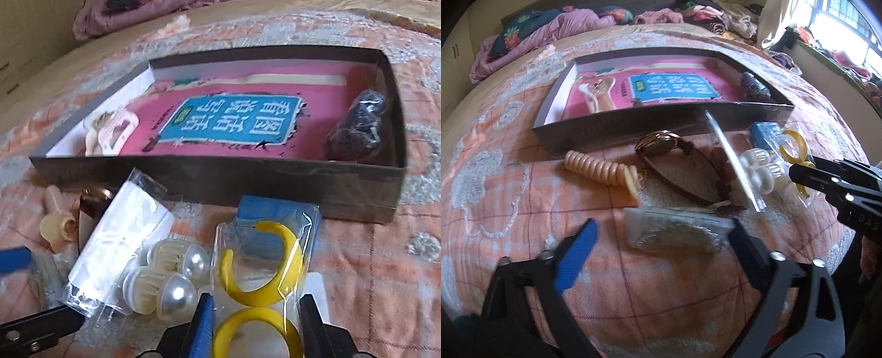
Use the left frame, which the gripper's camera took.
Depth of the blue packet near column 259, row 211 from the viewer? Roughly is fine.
about 6 in
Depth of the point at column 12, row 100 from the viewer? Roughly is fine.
about 36 in
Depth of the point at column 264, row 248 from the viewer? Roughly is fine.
about 5 in
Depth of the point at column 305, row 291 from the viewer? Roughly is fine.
about 5 in
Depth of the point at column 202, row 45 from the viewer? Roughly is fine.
about 21 in
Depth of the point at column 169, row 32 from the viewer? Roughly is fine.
about 30 in
